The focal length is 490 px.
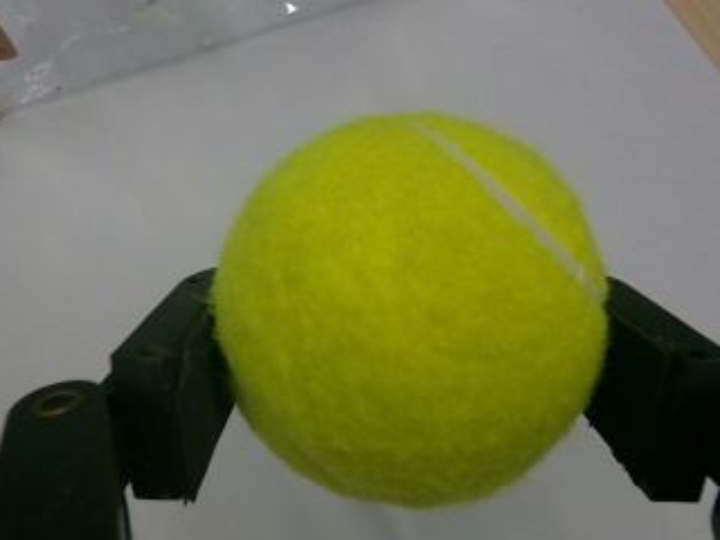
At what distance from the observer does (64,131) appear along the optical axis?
20.5 cm

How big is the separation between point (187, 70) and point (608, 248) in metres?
0.208

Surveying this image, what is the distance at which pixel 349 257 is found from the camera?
64mm

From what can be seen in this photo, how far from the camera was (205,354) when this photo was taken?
0.251 ft

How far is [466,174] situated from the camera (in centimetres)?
6.8

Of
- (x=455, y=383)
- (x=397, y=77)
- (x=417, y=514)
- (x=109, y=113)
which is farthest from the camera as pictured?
(x=397, y=77)

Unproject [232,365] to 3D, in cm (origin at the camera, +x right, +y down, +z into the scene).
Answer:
(-2.0, 1.5, 7.5)

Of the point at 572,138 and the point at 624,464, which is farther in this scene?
the point at 572,138

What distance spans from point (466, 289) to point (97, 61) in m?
0.224

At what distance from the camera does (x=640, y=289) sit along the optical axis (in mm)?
219

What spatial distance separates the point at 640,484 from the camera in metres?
0.076

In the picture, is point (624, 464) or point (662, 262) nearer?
point (624, 464)

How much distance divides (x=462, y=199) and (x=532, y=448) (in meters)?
0.036

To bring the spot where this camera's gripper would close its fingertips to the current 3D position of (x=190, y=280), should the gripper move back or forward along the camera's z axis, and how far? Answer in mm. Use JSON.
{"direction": "back", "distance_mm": 21}

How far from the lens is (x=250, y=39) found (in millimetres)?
231

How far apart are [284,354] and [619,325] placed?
5.4cm

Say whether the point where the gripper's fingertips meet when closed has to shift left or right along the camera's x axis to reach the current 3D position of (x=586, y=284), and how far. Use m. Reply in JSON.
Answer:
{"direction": "right", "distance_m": 0.024}

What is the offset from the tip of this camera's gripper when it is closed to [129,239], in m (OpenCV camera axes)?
(-0.101, -0.019, 0.084)

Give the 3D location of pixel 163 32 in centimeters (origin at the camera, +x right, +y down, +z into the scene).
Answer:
(-9.2, -11.1, 22.6)

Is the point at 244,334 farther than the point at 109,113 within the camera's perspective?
No

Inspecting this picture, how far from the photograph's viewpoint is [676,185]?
0.782 feet

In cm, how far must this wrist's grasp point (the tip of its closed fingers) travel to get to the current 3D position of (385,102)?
14.5

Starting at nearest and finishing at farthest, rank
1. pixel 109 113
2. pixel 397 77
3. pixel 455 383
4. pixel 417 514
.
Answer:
pixel 455 383
pixel 417 514
pixel 109 113
pixel 397 77

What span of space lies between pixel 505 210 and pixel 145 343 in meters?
0.053

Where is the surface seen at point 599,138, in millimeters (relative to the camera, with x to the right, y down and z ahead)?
(118, -65, 240)

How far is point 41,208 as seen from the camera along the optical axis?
0.195m

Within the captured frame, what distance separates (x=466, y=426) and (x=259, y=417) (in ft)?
0.103
